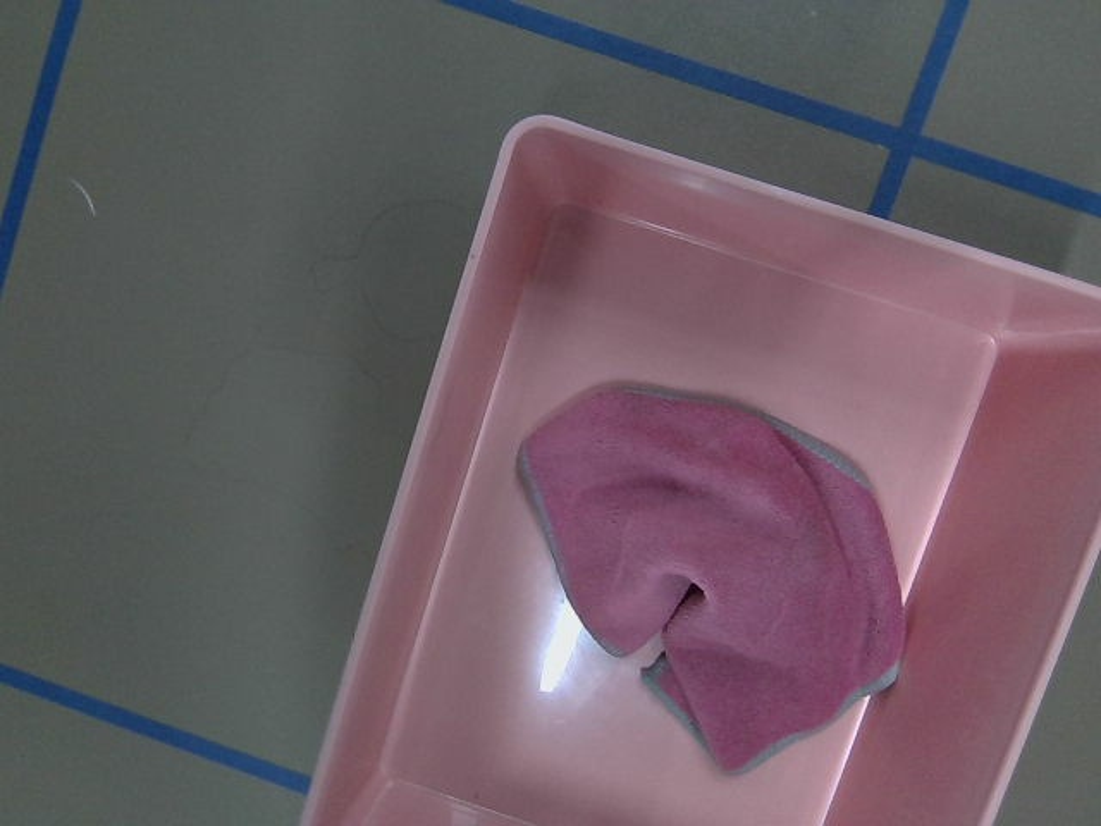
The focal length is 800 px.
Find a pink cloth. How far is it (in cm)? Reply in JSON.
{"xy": [706, 525], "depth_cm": 34.1}
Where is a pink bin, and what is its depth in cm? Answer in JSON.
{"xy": [941, 360], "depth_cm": 37.5}
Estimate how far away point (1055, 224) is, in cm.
36.8
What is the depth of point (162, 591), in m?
0.41
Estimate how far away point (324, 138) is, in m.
0.39
